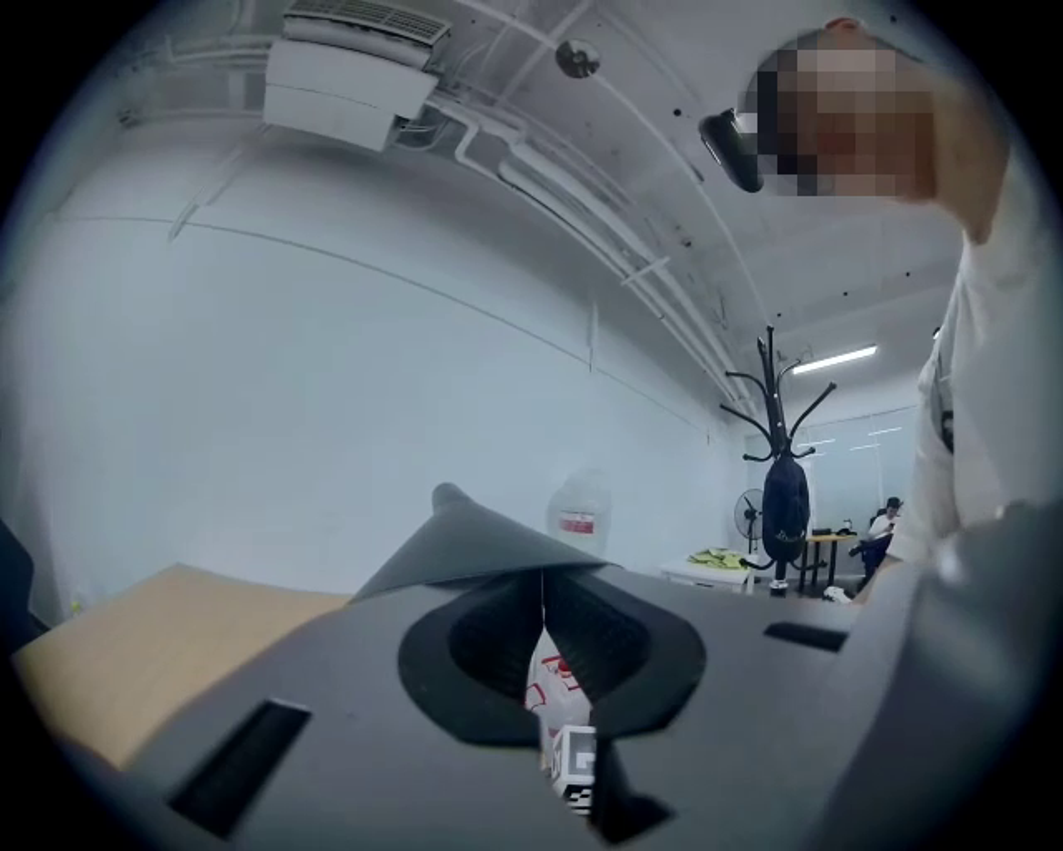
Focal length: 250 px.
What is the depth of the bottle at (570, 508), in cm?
128.1
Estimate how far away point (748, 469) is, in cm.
360.1
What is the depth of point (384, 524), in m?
0.869
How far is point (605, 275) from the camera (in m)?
2.137
